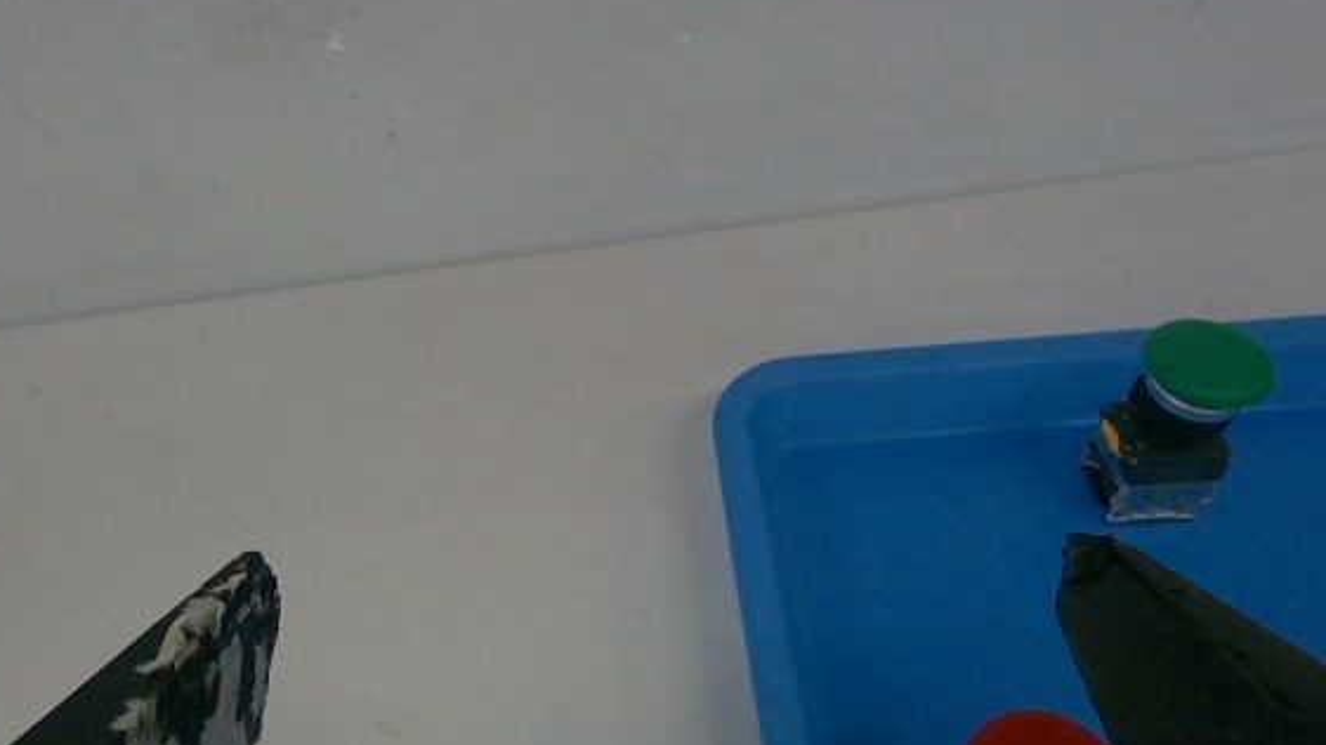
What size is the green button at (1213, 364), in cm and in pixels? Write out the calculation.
True size ~ 3.9 cm
Endpoints: (1145, 364), (1272, 364)
Apparent size = 1272 - 1145 = 127 px
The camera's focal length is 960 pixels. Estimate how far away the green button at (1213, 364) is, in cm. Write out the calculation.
Depth = focal length * true size / apparent size = 960 * 3.9 / 127 = 29.5 cm
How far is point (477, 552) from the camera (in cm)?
36.6
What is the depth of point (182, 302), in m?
0.507
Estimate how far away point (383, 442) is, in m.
0.412
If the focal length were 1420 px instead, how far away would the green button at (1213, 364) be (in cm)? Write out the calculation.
Depth = focal length * true size / apparent size = 1420 * 3.9 / 127 = 43.6 cm
